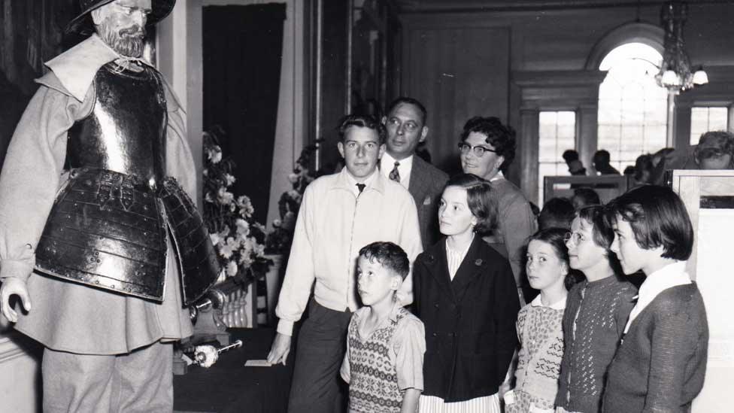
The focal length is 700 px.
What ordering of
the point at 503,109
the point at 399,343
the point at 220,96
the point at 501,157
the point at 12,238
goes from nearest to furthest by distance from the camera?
1. the point at 12,238
2. the point at 399,343
3. the point at 501,157
4. the point at 220,96
5. the point at 503,109

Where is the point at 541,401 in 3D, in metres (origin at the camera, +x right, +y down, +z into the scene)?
(0.65, 0.72, 2.60)

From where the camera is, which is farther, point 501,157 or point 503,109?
point 503,109

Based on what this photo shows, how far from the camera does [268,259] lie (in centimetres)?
485

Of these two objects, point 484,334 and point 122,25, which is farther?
point 484,334

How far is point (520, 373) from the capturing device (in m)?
2.70

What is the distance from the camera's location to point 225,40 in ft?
18.7

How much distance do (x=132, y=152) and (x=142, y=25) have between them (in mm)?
435

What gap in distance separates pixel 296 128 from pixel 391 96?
14.3 ft

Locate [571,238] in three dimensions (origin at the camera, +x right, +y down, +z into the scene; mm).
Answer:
(747, 115, 2545)

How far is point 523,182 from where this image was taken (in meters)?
10.7

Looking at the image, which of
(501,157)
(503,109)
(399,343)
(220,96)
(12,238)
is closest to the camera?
(12,238)

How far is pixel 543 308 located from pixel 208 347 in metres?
1.46

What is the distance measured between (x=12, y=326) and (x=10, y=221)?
0.55 meters

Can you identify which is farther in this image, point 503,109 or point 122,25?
point 503,109

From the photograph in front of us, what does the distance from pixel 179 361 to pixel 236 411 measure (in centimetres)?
52

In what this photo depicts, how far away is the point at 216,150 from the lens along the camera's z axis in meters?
4.37

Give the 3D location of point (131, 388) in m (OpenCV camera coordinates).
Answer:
(-0.77, 0.59, 2.28)

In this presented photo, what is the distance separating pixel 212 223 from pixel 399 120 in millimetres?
1402

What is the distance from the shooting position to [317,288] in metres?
2.97

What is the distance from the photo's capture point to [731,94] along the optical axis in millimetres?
10125

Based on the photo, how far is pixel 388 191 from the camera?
295 cm

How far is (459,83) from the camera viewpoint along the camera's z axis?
10.7m
